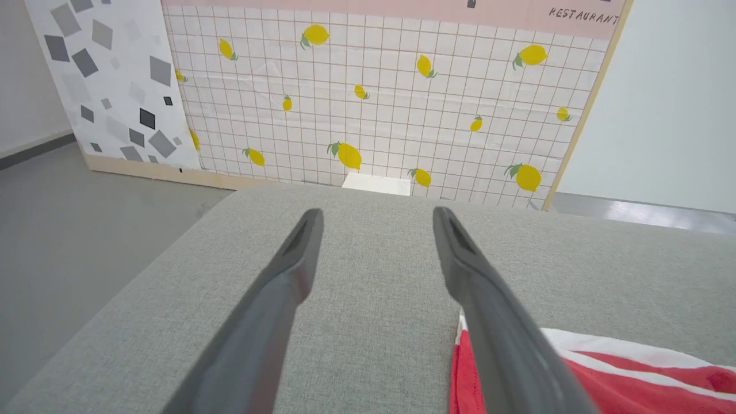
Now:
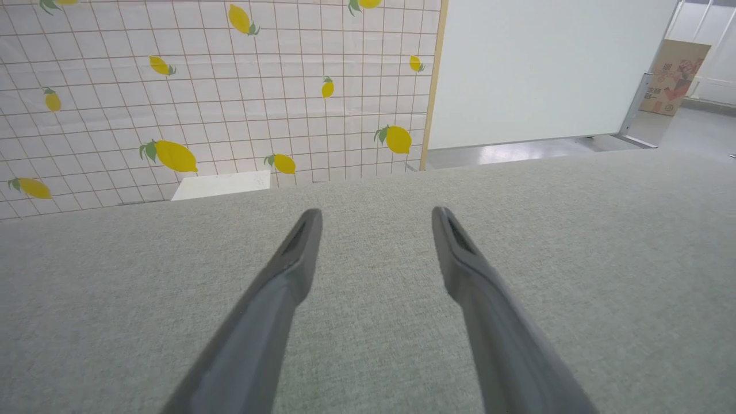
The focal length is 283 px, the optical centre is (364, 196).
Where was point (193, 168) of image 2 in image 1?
[357, 166]
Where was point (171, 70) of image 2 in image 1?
[366, 96]
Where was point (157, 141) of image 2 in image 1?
[341, 143]
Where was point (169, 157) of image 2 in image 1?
[344, 156]
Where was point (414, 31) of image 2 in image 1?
[568, 87]
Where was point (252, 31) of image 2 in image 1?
[430, 75]
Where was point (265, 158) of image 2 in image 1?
[410, 170]
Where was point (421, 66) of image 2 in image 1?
[567, 117]
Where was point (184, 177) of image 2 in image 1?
[349, 172]
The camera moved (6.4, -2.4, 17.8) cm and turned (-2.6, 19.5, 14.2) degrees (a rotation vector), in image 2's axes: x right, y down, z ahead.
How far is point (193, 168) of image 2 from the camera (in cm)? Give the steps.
Same point in image 1: (357, 166)
Lens distortion: small
With the camera's turn undone = (357, 166) rotated by (2.6, -19.5, -14.2) degrees = (247, 166)
Shift in x = 247 - 193 = 54 px
Pixels from centre = 247 - 364 = -117 px
Depth = (focal length * move right - pixels from centre * move ahead) / shift = (283 * 6.4 - (-117) * 17.8) / 54 = (1811.2 - (-2082.6)) / 54 = 3893.8 / 54 = 72.1 cm
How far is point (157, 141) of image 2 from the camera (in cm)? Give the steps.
Same point in image 1: (341, 143)
Lens distortion: small
With the camera's turn undone = (341, 143) rotated by (2.6, -19.5, -14.2) degrees = (221, 144)
Shift in x = 221 - 157 = 64 px
Pixels from centre = 221 - 364 = -143 px
Depth = (focal length * move right - pixels from centre * move ahead) / shift = (283 * 6.4 - (-143) * 17.8) / 64 = (1811.2 - (-2545.4)) / 64 = 4356.6 / 64 = 68.1 cm
